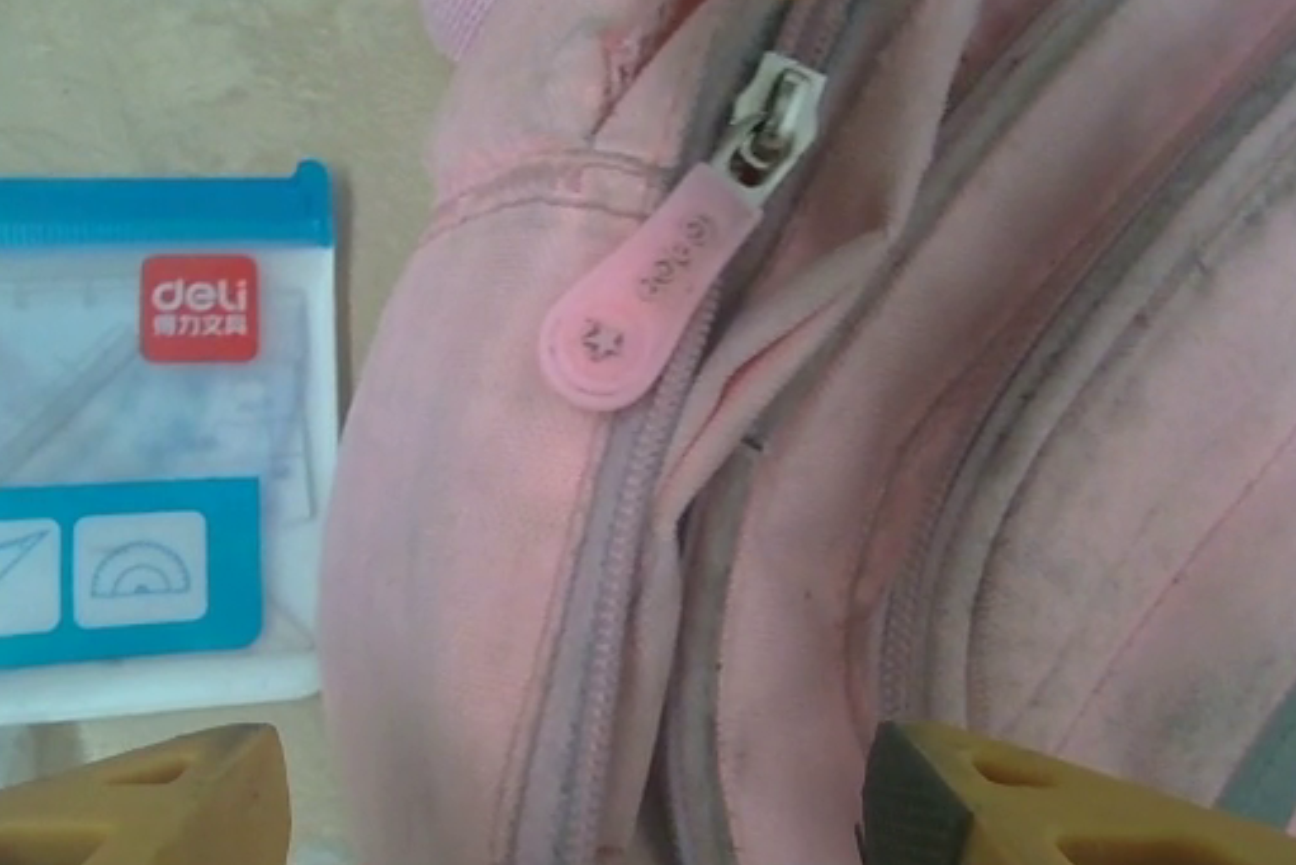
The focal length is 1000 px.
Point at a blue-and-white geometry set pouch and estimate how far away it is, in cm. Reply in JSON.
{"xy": [11, 490], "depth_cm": 14.9}
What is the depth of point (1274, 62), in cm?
13.8
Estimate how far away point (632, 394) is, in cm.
11.0
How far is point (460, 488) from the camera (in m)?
0.12
